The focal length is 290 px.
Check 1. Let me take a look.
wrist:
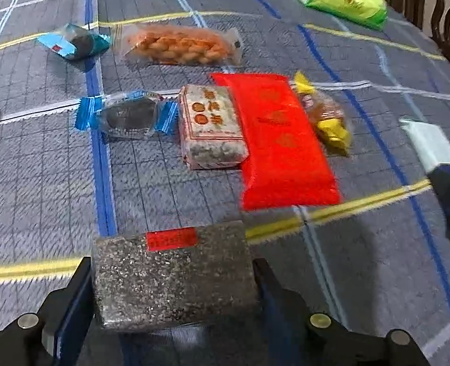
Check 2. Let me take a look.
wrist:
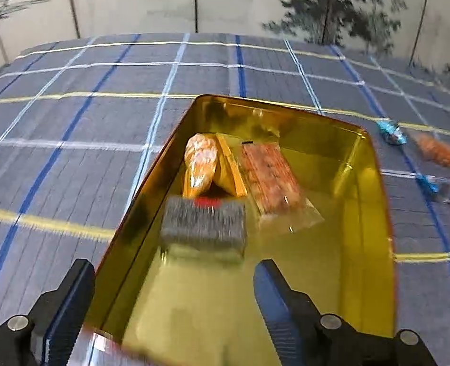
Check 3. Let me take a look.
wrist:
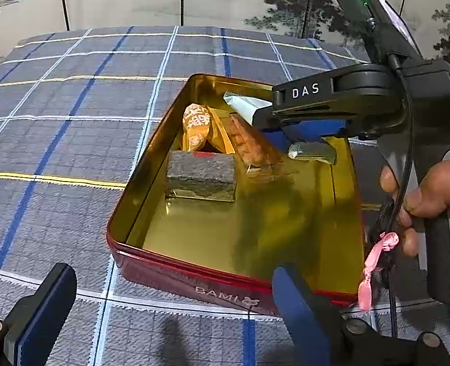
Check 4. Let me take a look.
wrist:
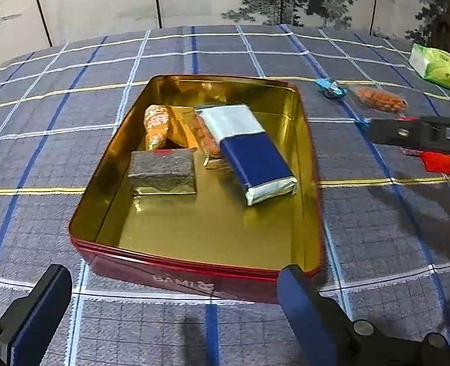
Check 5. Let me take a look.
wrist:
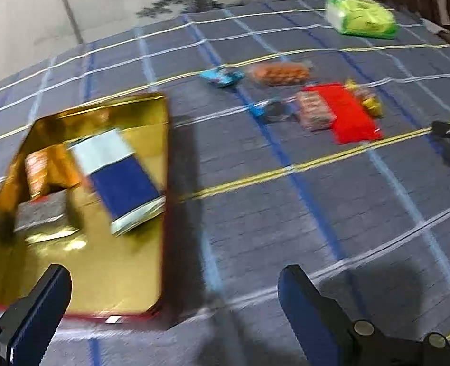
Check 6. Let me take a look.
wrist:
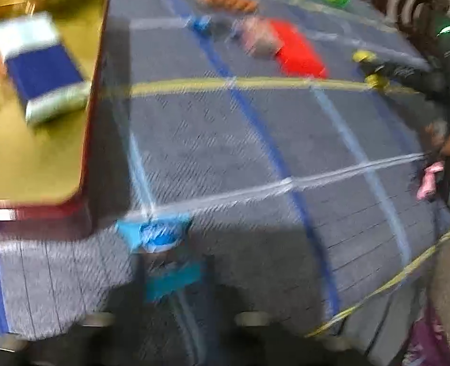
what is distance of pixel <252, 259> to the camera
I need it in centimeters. About 18.3 cm.
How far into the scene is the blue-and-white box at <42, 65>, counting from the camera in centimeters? The camera is 17.7 cm from the blue-and-white box at <42, 65>.
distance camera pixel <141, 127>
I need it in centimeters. Roughly 20.8 cm.
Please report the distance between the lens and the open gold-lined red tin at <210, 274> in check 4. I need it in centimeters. Somewhere near 17.5 cm.
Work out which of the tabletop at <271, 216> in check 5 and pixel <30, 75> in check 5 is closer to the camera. The tabletop at <271, 216> in check 5 is closest.
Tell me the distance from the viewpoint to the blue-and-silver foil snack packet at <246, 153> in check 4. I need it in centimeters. Estimated at 27.1 cm.
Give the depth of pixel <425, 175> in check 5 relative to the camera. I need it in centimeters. About 27.2 cm.
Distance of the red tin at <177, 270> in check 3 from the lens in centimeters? Depth: 16.8 cm.
